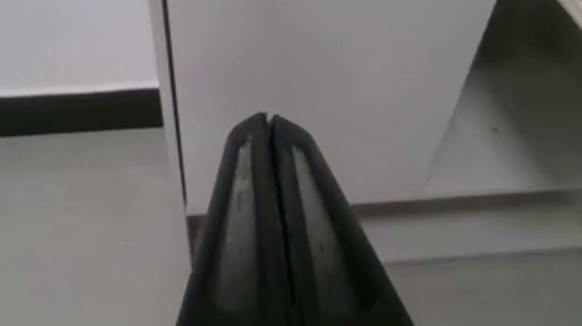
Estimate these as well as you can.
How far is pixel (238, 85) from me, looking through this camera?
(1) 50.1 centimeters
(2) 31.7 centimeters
(1)
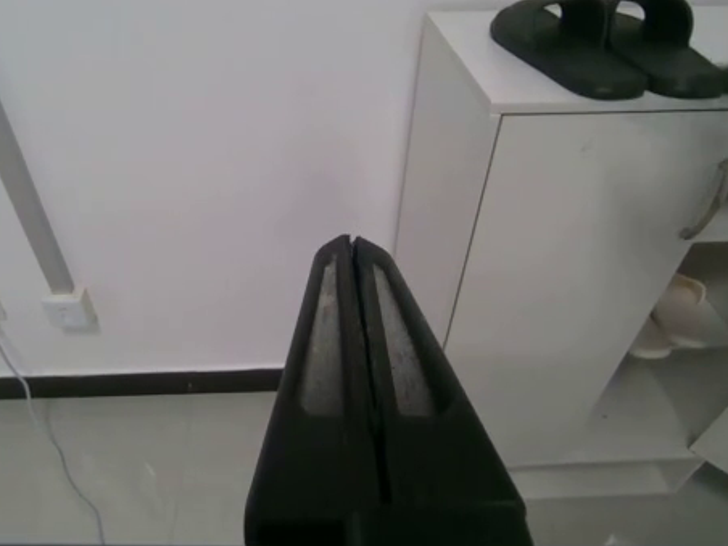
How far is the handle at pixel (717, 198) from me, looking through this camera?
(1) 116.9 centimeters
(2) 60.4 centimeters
(2)
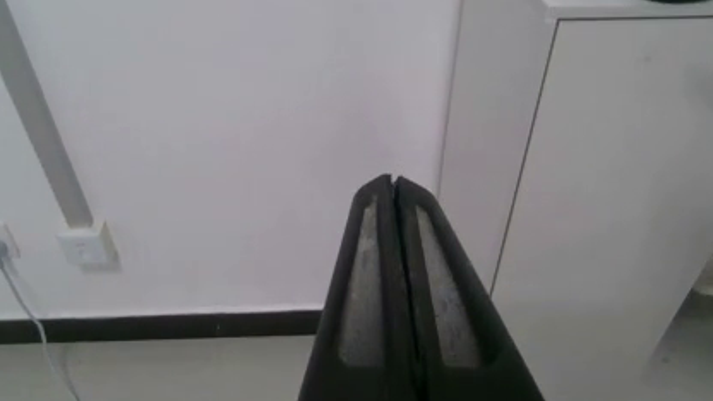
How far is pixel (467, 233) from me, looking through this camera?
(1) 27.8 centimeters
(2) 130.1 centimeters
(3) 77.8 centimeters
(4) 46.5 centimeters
(3)
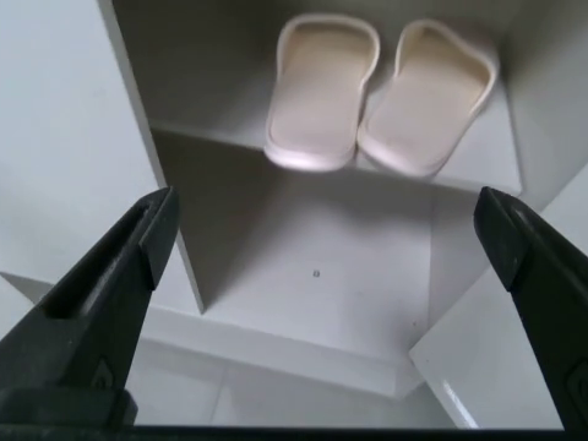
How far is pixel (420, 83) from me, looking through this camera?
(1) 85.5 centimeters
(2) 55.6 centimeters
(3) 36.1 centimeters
(3)
